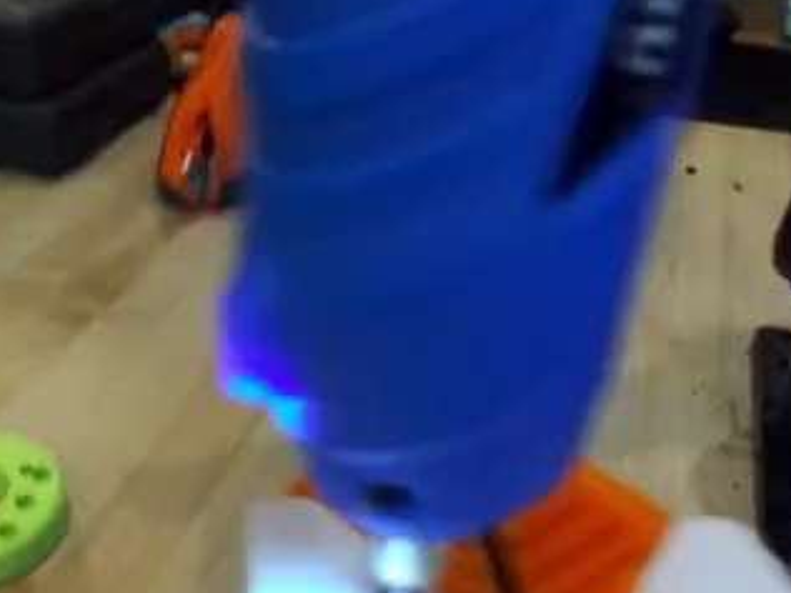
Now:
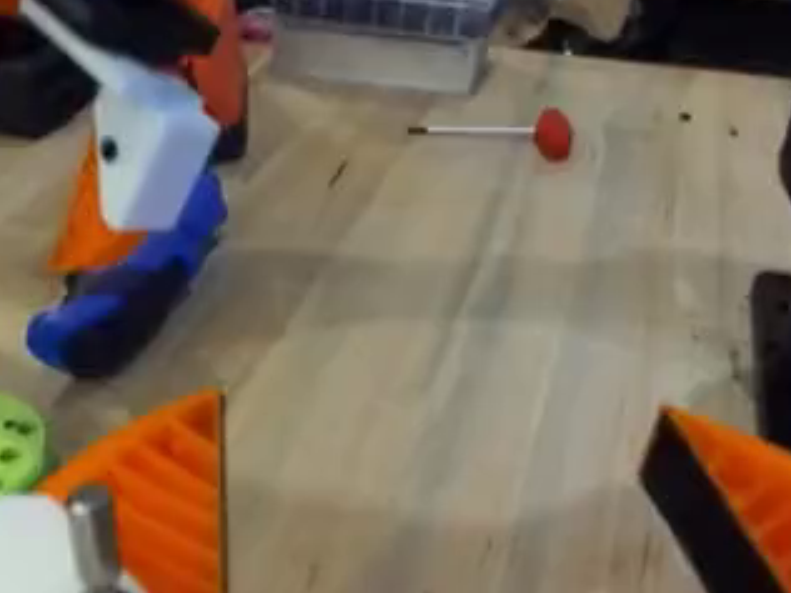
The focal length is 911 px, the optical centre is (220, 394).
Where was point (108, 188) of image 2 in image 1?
moved
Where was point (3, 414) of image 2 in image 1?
[19, 458]
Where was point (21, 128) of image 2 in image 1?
[37, 168]
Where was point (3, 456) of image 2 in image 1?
[19, 501]
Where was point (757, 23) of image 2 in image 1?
[765, 67]
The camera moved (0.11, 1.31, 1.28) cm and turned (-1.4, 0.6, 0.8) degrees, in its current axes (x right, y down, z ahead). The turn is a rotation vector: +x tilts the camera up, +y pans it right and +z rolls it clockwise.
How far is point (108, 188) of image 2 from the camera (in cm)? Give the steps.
In image 1: it moved, so can't triangulate
Estimated depth ≈ 38.6 cm
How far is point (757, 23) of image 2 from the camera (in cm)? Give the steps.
In image 1: (765, 67)
Lens distortion: small
Corrected for the turn = (765, 67) rotated by (1.4, -0.6, -0.8) degrees = (752, 36)
Disparity in y = 36 - 23 = 13 px
Pixels from centre = 36 - 394 = -358 px
Depth = (focal length · move down - pixels from centre · move ahead) / disparity = (911 · 1.31 - (-358) · 1.28) / 13 = (1193.41 - (-458.24)) / 13 = 1651.65 / 13 = 127.1 cm
